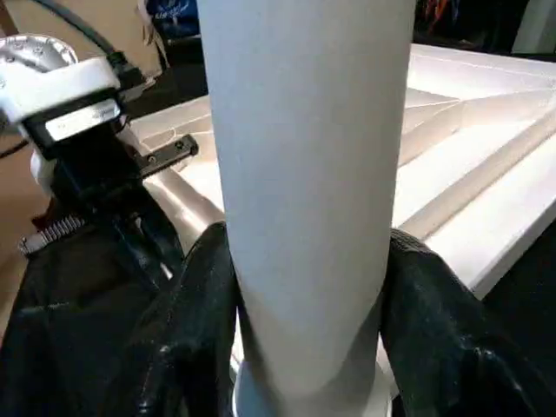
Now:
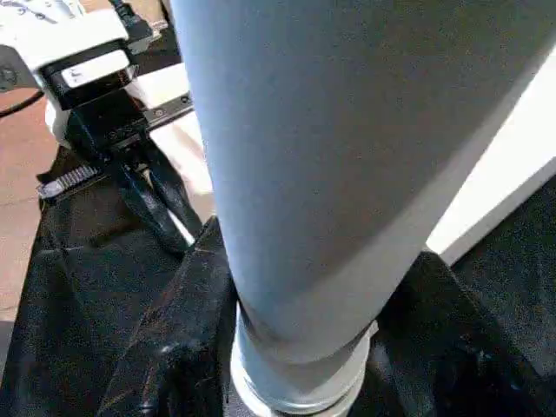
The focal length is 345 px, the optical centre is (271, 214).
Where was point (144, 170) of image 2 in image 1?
[135, 219]
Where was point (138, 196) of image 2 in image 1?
[128, 248]
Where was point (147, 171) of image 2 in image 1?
[138, 220]
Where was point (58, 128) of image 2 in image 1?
[44, 179]
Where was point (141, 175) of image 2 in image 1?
[132, 224]
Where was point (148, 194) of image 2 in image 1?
[138, 245]
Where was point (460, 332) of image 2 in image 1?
on the gripper
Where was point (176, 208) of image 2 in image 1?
[169, 261]
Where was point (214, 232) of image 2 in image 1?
on the gripper
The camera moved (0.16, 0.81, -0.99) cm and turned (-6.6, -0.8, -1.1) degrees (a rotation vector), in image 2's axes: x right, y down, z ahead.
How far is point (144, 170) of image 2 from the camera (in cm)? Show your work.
In image 1: (135, 219)
Lens distortion: small
Corrected for the turn = (135, 219) rotated by (6.6, 0.8, 1.1) degrees = (140, 177)
Disparity in y = 177 − 170 = 7 px, too small to triangulate
Depth ≈ 25.3 cm
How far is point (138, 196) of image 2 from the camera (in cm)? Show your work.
In image 1: (128, 248)
Lens distortion: small
Corrected for the turn = (128, 248) rotated by (6.6, 0.8, 1.1) degrees = (134, 205)
Disparity in y = 205 − 196 = 9 px, too small to triangulate
Depth ≈ 24.0 cm
